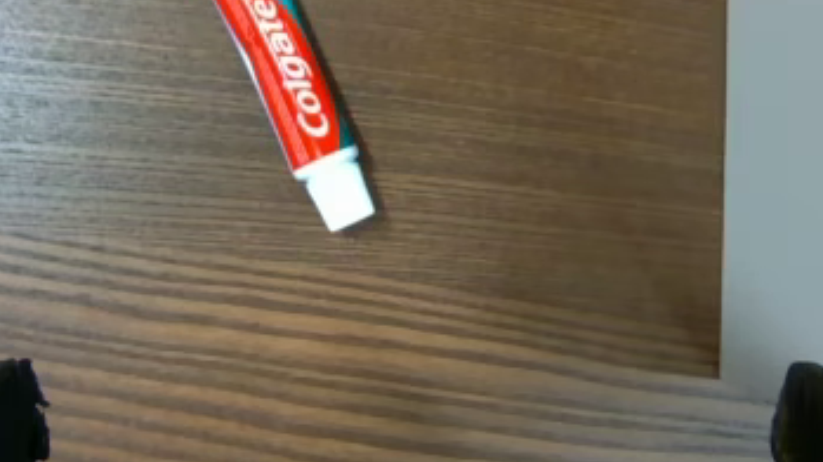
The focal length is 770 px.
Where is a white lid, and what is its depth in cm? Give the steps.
Pixel: (333, 185)
Edge pixels: (328, 165), (353, 223)
Apparent size = √((353 - 328)² + (223 - 165)²) = 63 px
True size ≈ 2.0 cm
Distance = focal length · true size / apparent size = 770 · 2.0 / 63 = 24.4 cm
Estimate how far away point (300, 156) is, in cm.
23.6
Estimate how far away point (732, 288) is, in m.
0.27
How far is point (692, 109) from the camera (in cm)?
28.1
